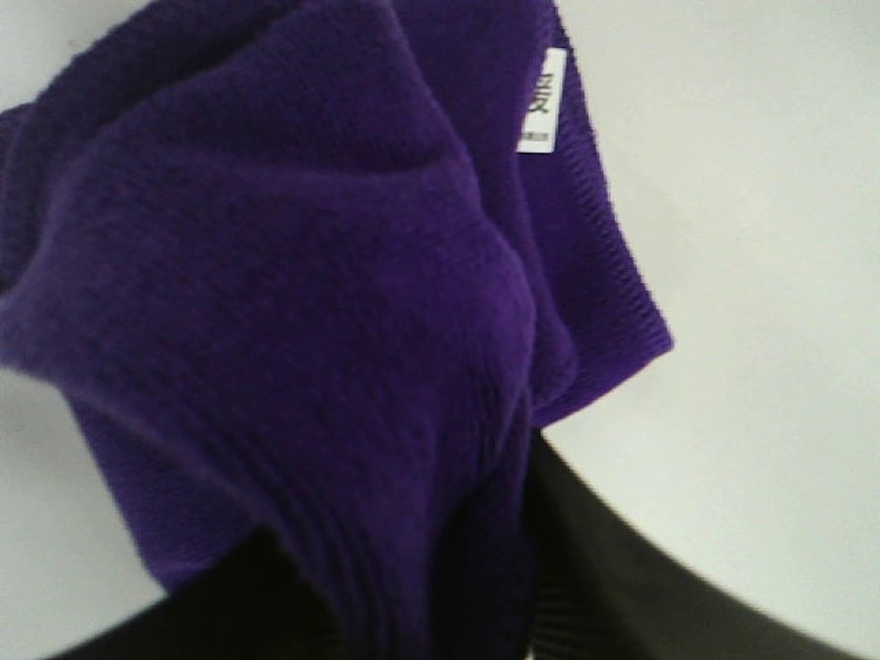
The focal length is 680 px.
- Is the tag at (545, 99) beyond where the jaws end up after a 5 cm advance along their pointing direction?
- yep
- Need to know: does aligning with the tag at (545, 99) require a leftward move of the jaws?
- nope
